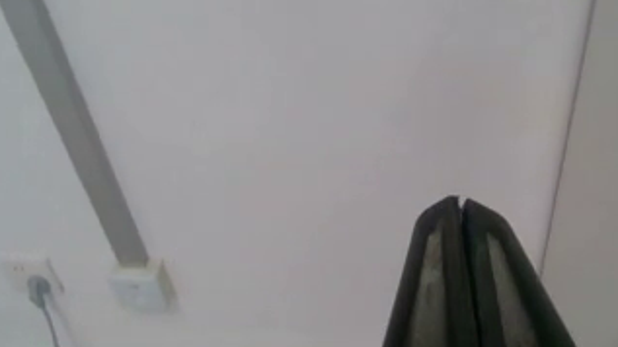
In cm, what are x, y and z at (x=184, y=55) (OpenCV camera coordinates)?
(-11.5, -11.0, 65.6)

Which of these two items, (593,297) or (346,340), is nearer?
(593,297)

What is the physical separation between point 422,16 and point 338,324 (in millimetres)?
462

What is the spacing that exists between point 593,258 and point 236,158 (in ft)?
1.273

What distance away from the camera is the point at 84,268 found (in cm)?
87.0

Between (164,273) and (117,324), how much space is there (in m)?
0.149

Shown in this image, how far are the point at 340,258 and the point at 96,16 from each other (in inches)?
14.69

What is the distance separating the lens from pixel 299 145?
2.306 feet

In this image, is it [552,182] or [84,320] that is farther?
[84,320]

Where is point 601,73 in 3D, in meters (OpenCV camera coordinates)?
(0.247, -0.086, 0.524)

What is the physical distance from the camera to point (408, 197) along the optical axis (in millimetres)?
726

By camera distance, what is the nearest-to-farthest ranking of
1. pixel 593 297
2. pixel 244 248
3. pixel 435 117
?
pixel 593 297 → pixel 435 117 → pixel 244 248

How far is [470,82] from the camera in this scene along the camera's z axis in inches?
24.70

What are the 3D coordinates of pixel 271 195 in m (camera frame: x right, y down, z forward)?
(-0.040, 0.027, 0.751)

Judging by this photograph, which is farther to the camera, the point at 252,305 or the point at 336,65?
the point at 252,305

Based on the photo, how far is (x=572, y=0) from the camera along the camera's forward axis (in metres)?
0.562

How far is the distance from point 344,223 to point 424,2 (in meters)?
0.281

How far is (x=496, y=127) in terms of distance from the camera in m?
0.653

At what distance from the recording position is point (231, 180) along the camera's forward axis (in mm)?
746

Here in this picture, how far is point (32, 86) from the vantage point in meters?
0.702

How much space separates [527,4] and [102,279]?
627mm

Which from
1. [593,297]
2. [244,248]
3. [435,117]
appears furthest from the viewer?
[244,248]

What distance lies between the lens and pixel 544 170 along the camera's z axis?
0.679m
